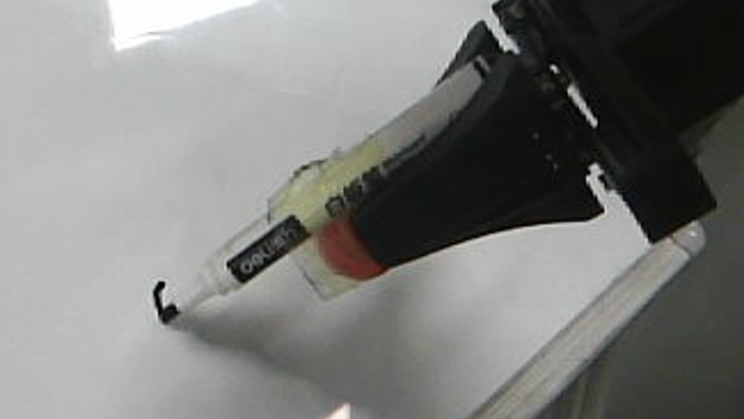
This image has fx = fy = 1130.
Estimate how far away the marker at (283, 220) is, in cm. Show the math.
Physical size ≈ 12.9 cm
Opposite edges: (157, 311), (481, 79)
Size in the image = √((481 - 157)² + (311 - 79)²) = 398 px
Distance from the camera = focal length × physical size / size in the image = 1130 × 12.9 / 398 = 36.6 cm
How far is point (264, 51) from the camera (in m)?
0.468
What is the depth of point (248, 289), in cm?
40.6
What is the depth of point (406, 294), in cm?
45.8
